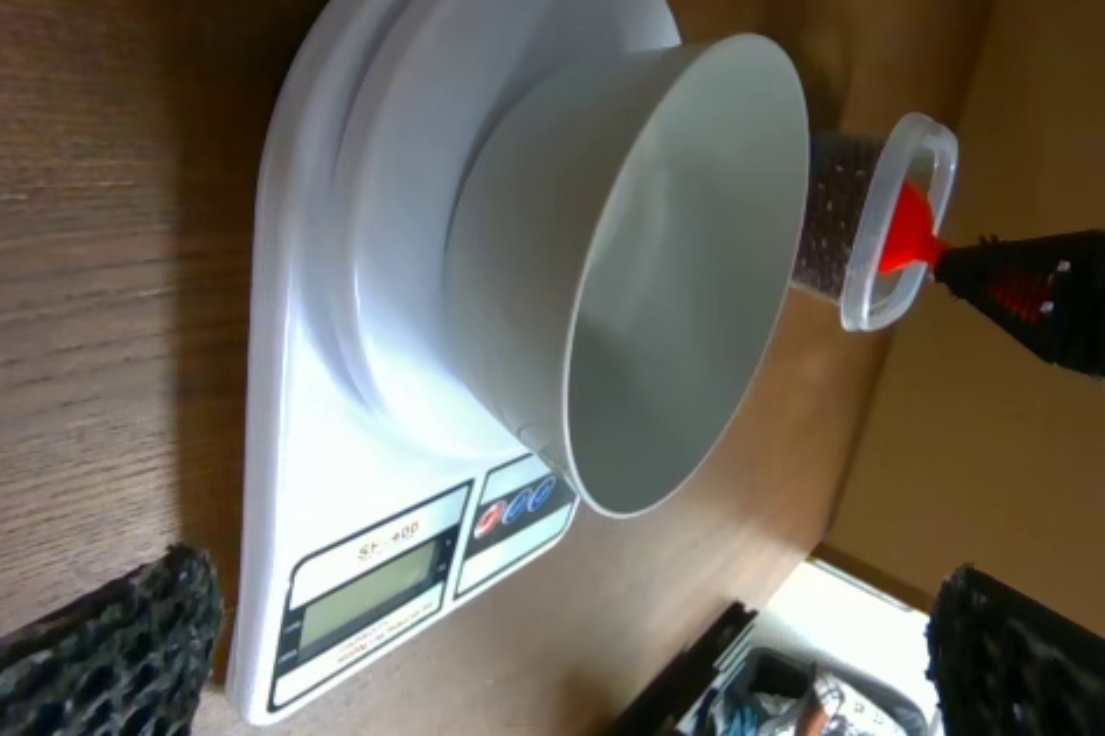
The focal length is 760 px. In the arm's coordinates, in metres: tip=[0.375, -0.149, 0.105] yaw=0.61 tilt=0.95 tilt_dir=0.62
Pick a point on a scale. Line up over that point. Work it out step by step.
Scale: pixel (407, 505)
Spot straight below the gripper: (116, 344)
Gap right in the image ≈ 0.055 m
Gap up in the image ≈ -0.068 m
Image right, in the arm's axes = (cos(yaw), sin(yaw)) = (cos(0.61), sin(0.61)) = (0.820, 0.573)
Image up, in the arm's axes = (-sin(yaw), cos(yaw)) = (-0.573, 0.820)
Move = gap right * image right + gap up * image up = 0.055 * (0.820, 0.573) + (-0.068) * (-0.573, 0.820) = (0.084, -0.024) m
Goal = tip + move = (0.375, -0.149) + (0.084, -0.024) = (0.459, -0.173) m
Length of the move = sqrt(0.084^2 + (-0.024)^2) = 0.087 m
Lined up before the move (within 0.02 m)? 0.087 >= 0.02, so no
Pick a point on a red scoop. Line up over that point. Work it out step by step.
Red scoop: pixel (909, 248)
Spot straight below the gripper: (116, 344)
Gap right in the image ≈ 0.389 m
Gap up in the image ≈ -0.072 m (measured in the arm's xy plane; from this camera angle, the point appears above the landing spot)
Image right, in the arm's axes = (cos(yaw), sin(yaw)) = (cos(0.61), sin(0.61)) = (0.820, 0.573)
Image up, in the arm's axes = (-sin(yaw), cos(yaw)) = (-0.573, 0.820)
Move = gap right * image right + gap up * image up = 0.389 * (0.820, 0.573) + (-0.072) * (-0.573, 0.820) = (0.360, 0.164) m
Goal = tip + move = (0.375, -0.149) + (0.360, 0.164) = (0.735, 0.015) m
Length of the move = sqrt(0.360^2 + 0.164^2) = 0.396 m
Lined up before the move (within 0.02 m)? 0.396 >= 0.02, so no
